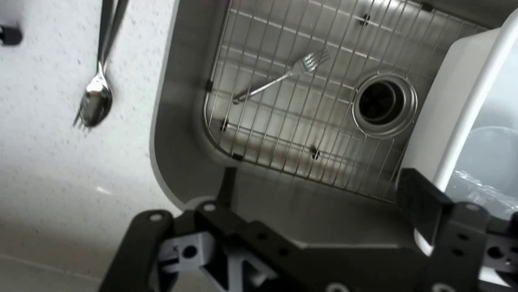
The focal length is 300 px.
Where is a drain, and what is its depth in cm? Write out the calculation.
Pixel: (385, 98)
Endpoints: (385, 74), (385, 137)
Span in pixels = 137 - 74 = 63 px
Physical span ≈ 12.2 cm
Distance from the camera = focal length * physical span / span in pixels = 300 * 12.2 / 63 = 58.1 cm
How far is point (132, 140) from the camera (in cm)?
35.1
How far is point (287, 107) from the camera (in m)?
0.574
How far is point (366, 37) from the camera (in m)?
0.531
